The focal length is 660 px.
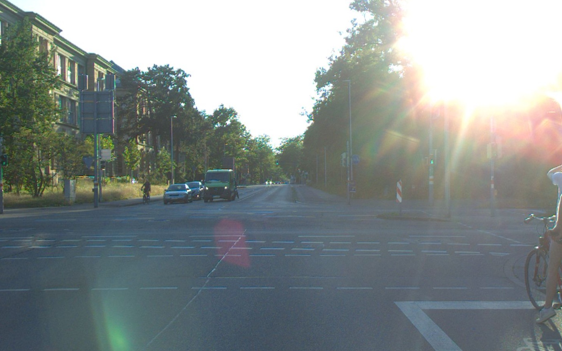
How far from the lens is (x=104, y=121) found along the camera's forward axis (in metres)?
42.6

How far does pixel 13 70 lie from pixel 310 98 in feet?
79.6

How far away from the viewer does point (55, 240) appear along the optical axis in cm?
1794

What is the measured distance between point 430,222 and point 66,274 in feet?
47.8

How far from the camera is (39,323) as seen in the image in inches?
287

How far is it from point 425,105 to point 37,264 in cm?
3545

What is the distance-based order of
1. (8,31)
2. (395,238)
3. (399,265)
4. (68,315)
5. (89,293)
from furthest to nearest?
(8,31) > (395,238) > (399,265) > (89,293) > (68,315)

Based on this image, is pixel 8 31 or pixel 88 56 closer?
pixel 8 31

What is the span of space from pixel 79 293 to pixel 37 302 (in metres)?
0.73

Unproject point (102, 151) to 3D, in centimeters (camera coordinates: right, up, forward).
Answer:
(-1315, 167, 4921)

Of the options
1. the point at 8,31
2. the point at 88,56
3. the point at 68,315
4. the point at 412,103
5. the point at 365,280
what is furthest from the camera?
the point at 88,56

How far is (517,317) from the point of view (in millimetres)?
7339

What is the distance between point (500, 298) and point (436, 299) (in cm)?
85

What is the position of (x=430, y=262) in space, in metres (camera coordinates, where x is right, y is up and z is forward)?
(2.78, -1.54, 12.03)

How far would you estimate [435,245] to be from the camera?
587 inches

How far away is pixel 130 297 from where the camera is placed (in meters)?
8.75

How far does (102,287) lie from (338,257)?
5.00 metres

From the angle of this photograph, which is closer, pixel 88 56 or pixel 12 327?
pixel 12 327

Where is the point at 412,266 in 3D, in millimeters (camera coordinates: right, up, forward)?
(2352, -1551, 11644)

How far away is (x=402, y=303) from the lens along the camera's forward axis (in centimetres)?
814

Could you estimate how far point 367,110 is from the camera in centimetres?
5301

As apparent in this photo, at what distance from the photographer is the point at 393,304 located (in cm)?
809
